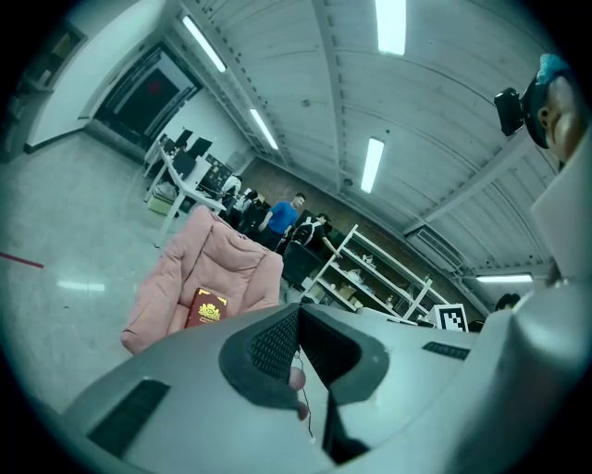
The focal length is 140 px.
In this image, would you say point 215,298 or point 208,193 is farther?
point 208,193

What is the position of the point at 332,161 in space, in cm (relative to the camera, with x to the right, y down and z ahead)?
(79.5, -166.6, 296.3)

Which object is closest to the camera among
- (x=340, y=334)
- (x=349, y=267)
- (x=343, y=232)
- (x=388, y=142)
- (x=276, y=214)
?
(x=340, y=334)

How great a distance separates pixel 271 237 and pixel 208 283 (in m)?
1.868

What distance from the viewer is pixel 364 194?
3248 millimetres

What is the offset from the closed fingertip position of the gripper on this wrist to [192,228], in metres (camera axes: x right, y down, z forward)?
(-0.512, -0.080, 0.469)

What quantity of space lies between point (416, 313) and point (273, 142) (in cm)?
522.2

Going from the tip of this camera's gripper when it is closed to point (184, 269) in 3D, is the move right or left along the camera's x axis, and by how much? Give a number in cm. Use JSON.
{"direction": "left", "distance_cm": 54.0}

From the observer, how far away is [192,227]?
580 mm

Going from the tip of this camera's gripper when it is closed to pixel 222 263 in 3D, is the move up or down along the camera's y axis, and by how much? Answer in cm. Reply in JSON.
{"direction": "down", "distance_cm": 11.4}

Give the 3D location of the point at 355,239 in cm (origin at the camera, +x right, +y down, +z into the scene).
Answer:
(132.1, 12.5, 306.5)

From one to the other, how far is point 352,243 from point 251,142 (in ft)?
14.268

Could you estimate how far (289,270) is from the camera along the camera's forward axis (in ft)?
7.074

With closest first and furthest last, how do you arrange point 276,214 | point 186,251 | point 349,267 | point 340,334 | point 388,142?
point 340,334 → point 186,251 → point 388,142 → point 276,214 → point 349,267

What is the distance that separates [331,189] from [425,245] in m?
2.722

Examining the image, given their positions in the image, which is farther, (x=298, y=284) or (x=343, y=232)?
(x=343, y=232)

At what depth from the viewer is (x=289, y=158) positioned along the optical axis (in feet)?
13.591

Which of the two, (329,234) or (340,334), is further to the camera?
(329,234)

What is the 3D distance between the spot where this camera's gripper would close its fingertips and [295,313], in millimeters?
18

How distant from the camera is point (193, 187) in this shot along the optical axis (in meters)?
1.183

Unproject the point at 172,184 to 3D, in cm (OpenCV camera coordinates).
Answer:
(-196.3, -77.1, 168.9)

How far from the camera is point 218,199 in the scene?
1.565 meters

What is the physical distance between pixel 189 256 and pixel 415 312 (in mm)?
3913

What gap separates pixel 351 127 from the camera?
5.865 ft

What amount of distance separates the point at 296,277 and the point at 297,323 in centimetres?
216.3

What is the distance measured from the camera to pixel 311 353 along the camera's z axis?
0.088m

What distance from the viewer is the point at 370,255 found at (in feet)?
9.811
